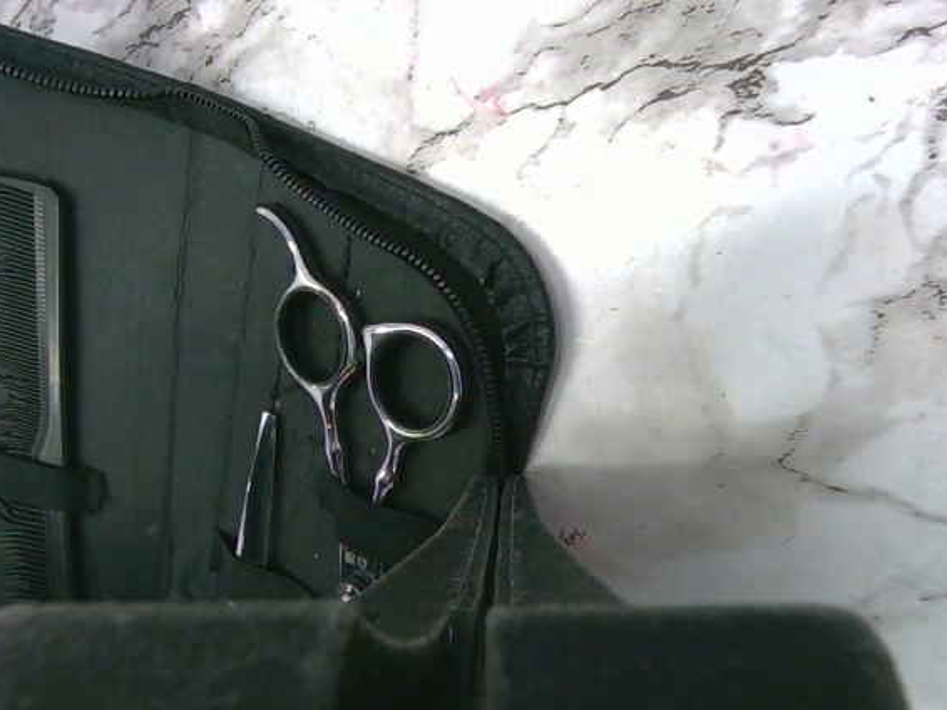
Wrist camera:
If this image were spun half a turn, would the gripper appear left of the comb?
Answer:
yes
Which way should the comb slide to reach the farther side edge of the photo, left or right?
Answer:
right
